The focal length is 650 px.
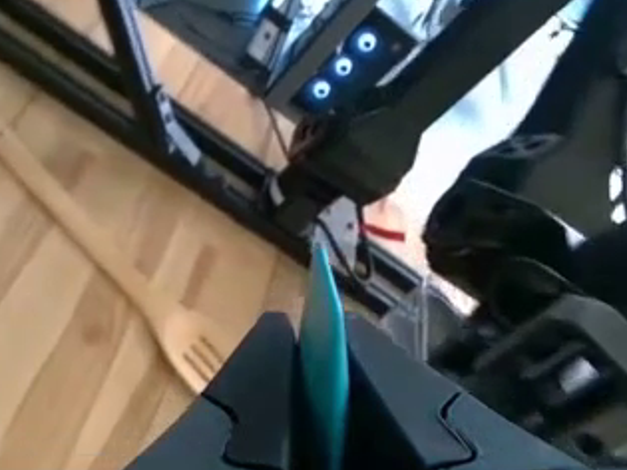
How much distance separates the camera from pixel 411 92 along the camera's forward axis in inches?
19.20

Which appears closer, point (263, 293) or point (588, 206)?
point (588, 206)

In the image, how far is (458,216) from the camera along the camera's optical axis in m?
0.299

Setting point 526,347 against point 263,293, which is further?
point 263,293

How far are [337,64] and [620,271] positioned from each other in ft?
6.752

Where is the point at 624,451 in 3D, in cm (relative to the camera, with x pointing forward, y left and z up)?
(15.5, -7.1, -5.0)

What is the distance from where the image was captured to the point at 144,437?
0.434 metres

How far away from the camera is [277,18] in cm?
209.1

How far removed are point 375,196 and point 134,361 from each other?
24.3 cm

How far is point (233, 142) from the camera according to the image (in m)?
0.627

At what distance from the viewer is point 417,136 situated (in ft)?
1.683

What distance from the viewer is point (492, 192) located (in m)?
0.292

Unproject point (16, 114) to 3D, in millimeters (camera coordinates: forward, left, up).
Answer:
(507, 240, 98)

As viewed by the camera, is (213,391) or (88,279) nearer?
(213,391)

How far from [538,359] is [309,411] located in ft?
0.313

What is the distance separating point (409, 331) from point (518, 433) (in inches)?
19.30

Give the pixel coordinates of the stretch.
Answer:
(321, 345)

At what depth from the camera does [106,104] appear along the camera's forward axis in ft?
1.812
